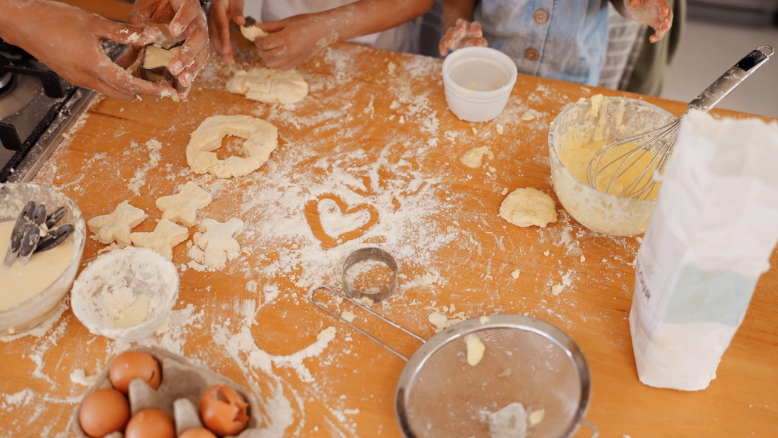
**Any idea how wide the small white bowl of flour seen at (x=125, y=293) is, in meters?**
0.110

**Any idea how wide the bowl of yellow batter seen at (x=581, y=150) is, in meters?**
0.157

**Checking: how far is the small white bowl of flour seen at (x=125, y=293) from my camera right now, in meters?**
0.788

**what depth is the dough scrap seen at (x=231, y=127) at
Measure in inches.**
38.3

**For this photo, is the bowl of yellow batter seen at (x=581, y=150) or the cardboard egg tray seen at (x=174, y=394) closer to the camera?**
cardboard egg tray

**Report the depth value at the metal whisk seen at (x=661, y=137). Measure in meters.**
0.836

